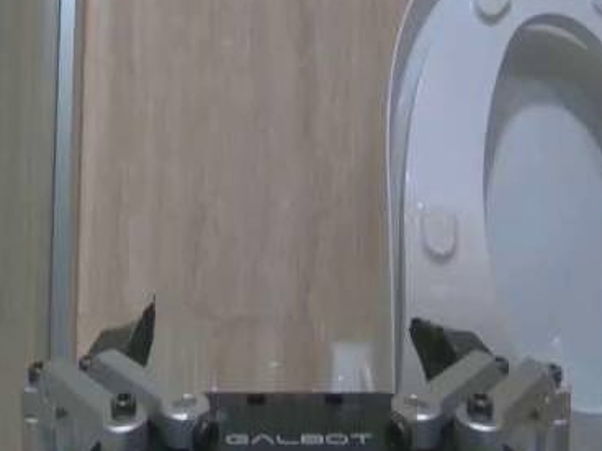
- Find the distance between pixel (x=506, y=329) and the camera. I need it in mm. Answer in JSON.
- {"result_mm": 494}
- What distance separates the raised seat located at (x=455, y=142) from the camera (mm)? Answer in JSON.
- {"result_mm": 535}
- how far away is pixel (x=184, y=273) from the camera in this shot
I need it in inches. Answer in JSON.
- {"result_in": 29.1}
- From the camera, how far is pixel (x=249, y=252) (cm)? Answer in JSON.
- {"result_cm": 75.4}
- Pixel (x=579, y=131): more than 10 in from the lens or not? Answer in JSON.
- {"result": true}
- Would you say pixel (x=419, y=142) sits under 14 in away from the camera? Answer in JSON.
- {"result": false}
